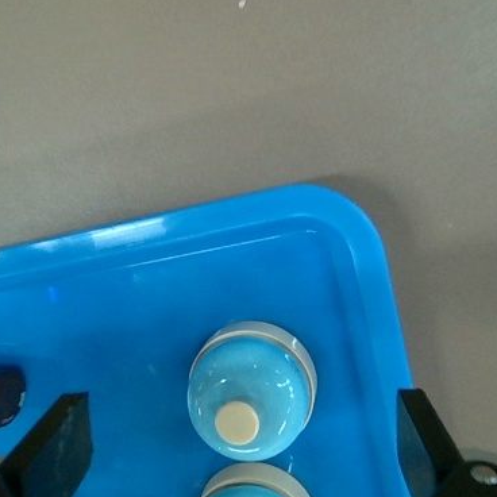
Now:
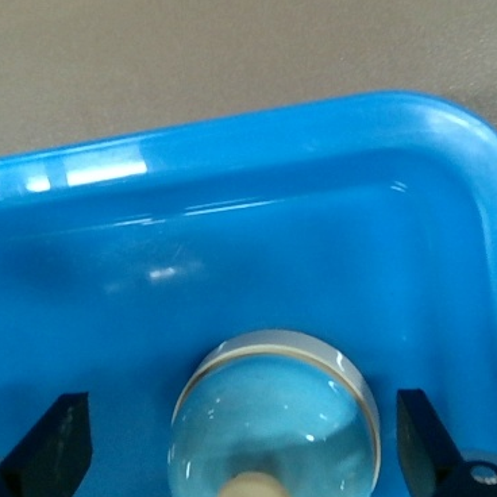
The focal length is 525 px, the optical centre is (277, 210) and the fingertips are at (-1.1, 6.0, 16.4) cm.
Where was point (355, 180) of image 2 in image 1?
[287, 229]
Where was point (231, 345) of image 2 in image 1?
[223, 331]
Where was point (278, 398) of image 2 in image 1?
[249, 360]
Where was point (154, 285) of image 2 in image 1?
[175, 298]
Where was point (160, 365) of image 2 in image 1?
[181, 345]
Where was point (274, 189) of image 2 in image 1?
[242, 237]
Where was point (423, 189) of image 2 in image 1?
[323, 235]
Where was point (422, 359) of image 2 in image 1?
[334, 330]
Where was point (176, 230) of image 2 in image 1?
[185, 264]
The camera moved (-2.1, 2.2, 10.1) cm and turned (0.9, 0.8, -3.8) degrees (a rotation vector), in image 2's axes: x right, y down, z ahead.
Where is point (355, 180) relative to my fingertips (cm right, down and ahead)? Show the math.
In image 1: (287, 229)
Lens distortion: small
Without the rotation = (287, 229) rotated by (-0.9, -0.8, 3.8) degrees = (278, 238)
Parallax in x = 278 - 355 = -77 px
Pixels from centre = 278 - 277 = 1 px
Depth = (focal length * move right - pixels from centre * move ahead) / parallax = (525 * (-2.1) - 1 * 10.1) / (-77) = (-1102.5 - 10.1) / (-77) = -1112.6 / (-77) = 14.4 cm
Right of the camera = (x - centre x) * depth / focal length = (355 - 277) * 14.4 / 525 = 2.1 cm
Down from the camera = (y - centre y) * depth / focal length = (180 - 210) * 14.4 / 525 = -0.8 cm
From the fingertips = (right, down, depth) - fingertips = (2.1, -0.8, 14.4) - (-1.1, 6.0, 16.4) = (3.2, -6.8, -2.0) cm
Between the fingers? no
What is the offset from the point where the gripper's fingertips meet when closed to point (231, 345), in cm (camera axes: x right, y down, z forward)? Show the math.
In image 1: (223, 331)
Lens distortion: small
Without the rotation = (223, 331) rotated by (-0.9, -0.8, 3.8) degrees = (207, 336)
Parallax in x = 207 - 231 = -24 px
Pixels from centre = 207 - 277 = -70 px
Depth = (focal length * move right - pixels from centre * move ahead) / parallax = (525 * (-2.1) - (-70) * 10.1) / (-24) = (-1102.5 - (-707)) / (-24) = -395.5 / (-24) = 16.5 cm
Right of the camera = (x - centre x) * depth / focal length = (231 - 277) * 16.5 / 525 = -1.4 cm
Down from the camera = (y - centre y) * depth / focal length = (345 - 210) * 16.5 / 525 = 4.2 cm
From the fingertips = (right, down, depth) - fingertips = (-1.4, 4.2, 16.5) - (-1.1, 6.0, 16.4) = (-0.3, -1.8, 0.1) cm
Between the fingers? maybe
